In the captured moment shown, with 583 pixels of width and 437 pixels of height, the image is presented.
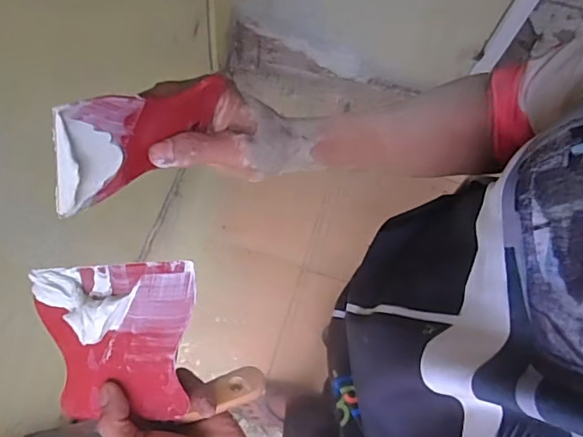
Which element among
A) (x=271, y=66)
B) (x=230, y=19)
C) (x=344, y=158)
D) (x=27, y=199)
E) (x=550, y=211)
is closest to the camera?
(x=550, y=211)

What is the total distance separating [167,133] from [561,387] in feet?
0.871

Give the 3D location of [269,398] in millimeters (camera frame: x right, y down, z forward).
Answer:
(-59, 481, 1383)

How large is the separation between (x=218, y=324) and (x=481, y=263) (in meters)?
1.191

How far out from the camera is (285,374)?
1427mm

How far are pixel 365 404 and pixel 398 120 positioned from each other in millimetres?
233

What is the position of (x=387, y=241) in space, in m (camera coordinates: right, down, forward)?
(0.093, 0.023, 0.521)

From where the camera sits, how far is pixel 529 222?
0.284 m

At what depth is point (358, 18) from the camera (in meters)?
1.448

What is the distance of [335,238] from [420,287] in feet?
3.876

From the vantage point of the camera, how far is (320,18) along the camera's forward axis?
1465 mm

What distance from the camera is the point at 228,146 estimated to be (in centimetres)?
35.5

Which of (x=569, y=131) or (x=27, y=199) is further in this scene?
(x=27, y=199)

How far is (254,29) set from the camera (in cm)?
157.0

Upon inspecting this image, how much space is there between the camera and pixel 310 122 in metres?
0.410

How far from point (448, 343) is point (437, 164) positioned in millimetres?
204

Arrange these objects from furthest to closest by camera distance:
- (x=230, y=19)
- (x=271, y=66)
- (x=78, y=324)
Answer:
(x=271, y=66)
(x=230, y=19)
(x=78, y=324)

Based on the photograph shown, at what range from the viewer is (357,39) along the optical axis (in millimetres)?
1524

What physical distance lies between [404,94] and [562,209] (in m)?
1.474

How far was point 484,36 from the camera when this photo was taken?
1402 mm

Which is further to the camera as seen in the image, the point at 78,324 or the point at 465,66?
the point at 465,66

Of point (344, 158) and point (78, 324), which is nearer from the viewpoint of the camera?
point (78, 324)

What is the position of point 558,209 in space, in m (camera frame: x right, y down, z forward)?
(0.132, -0.004, 0.269)
